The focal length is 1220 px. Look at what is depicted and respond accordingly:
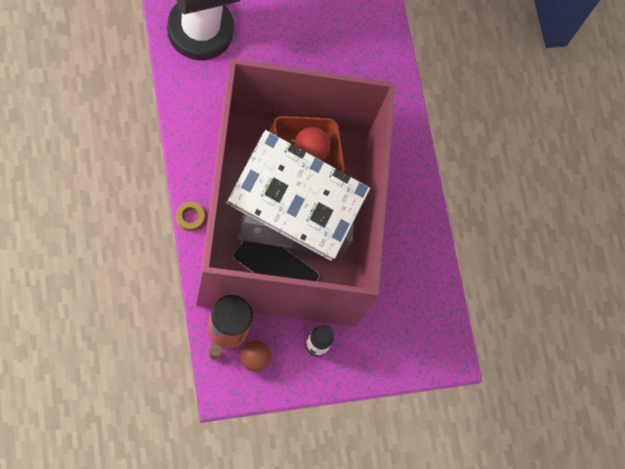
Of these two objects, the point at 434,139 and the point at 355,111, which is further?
the point at 434,139

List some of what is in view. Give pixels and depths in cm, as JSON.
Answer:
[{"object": "can", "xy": [229, 321], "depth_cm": 212.8}, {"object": "book", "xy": [298, 195], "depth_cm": 214.0}]

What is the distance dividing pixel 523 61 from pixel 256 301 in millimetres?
1512

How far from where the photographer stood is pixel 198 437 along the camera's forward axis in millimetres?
2931

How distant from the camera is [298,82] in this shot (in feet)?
7.255

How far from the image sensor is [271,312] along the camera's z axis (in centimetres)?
223.4

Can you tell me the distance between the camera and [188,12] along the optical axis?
7.287ft

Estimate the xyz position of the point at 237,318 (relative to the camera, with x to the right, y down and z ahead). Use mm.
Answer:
(-131, 146, 2133)

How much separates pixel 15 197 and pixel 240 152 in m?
0.936

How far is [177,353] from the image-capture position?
2.988m

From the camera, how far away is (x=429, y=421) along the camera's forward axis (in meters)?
3.022

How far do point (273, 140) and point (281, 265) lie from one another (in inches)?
10.21

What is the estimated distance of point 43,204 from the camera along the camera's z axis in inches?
120.45

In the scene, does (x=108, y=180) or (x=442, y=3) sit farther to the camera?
(x=442, y=3)

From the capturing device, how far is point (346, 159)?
7.783 feet

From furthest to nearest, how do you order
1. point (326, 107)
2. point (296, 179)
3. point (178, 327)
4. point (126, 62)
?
1. point (126, 62)
2. point (178, 327)
3. point (326, 107)
4. point (296, 179)

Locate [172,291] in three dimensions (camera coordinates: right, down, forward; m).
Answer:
(-0.349, 0.142, 3.035)

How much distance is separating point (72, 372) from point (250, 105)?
96.3 cm
